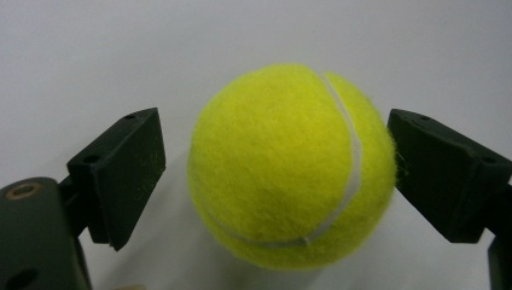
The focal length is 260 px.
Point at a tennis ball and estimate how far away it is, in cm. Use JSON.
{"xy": [292, 167], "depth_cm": 5.9}
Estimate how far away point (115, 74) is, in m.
0.133
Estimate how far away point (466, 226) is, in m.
0.070
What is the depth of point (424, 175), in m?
0.079
